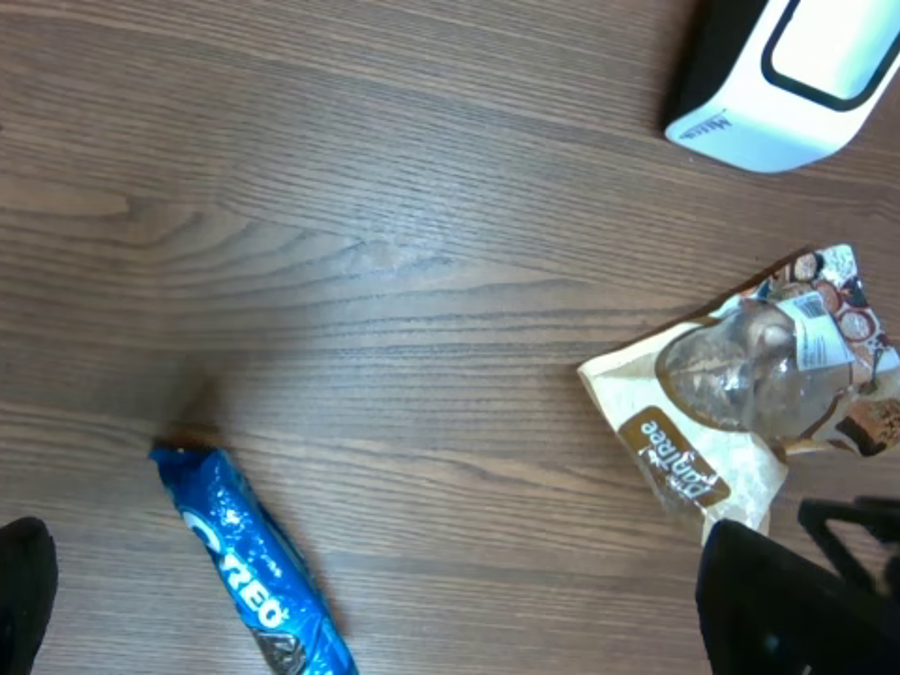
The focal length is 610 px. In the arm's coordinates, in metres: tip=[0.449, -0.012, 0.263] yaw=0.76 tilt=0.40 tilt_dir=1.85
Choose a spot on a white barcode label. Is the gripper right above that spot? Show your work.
White barcode label: pixel (822, 349)
Where the gripper would land: (279, 350)
Gap right in the image ≈ 0.369 m
Gap up in the image ≈ -0.005 m
Image right, in the arm's axes = (cos(yaw), sin(yaw)) = (cos(0.76), sin(0.76)) = (0.725, 0.689)
Image up, in the arm's axes = (-sin(yaw), cos(yaw)) = (-0.689, 0.725)
Move = gap right × image right + gap up × image up = 0.369 × (0.725, 0.689) + (-0.005) × (-0.689, 0.725) = (0.271, 0.251) m
Goal = tip + move = (0.449, -0.012) + (0.271, 0.251) = (0.720, 0.239) m
Length of the move = √(0.271² + 0.251²) = 0.369 m
Lined up (within 0.02 m)? 0.369 ≥ 0.02, so no
